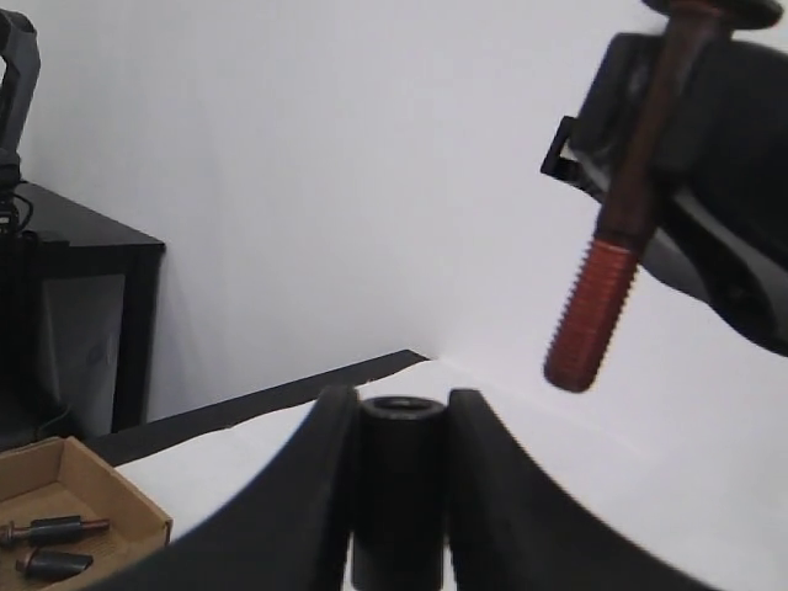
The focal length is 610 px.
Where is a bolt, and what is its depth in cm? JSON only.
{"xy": [610, 235], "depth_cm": 10.5}
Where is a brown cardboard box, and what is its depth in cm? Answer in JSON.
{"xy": [86, 473], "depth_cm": 50.8}
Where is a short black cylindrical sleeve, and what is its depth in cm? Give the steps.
Position in the image: (397, 494)
Edges: (356, 491), (444, 496)
Size in pixels = √((444 − 356)² + (496 − 491)²) = 88 px
Real size ≈ 1.5 cm
Depth = focal length × real size / size in pixels = 610 × 1.5 / 88 = 10.4 cm
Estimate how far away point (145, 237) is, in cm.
146.1
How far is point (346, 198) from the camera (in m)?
1.047
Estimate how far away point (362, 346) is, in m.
1.060
